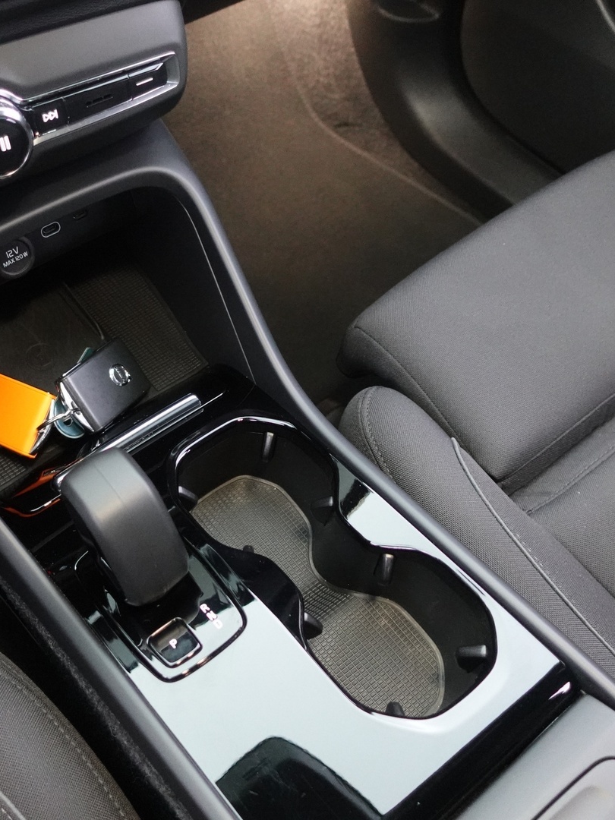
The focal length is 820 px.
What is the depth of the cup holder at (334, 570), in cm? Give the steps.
Endpoints: (197, 436), (460, 699)
True size ≈ 20.8 cm
Size in pixels = √((460 − 197)² + (699 − 436)²) = 372 px
Distance from the camera = focal length × true size / size in pixels = 820 × 20.8 / 372 = 45.8 cm
